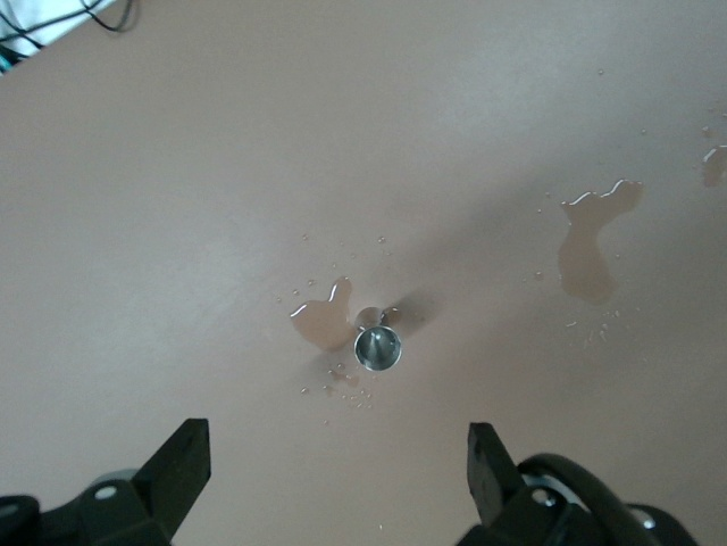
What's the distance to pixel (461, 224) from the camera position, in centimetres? 55.9 centimetres.
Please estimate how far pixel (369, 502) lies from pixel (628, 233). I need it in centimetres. 49.6 centimetres.
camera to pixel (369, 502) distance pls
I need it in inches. 23.4 inches.
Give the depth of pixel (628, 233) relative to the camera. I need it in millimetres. 572 millimetres.
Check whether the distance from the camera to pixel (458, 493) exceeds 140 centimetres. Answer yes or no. No.
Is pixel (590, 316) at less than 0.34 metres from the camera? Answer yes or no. No.
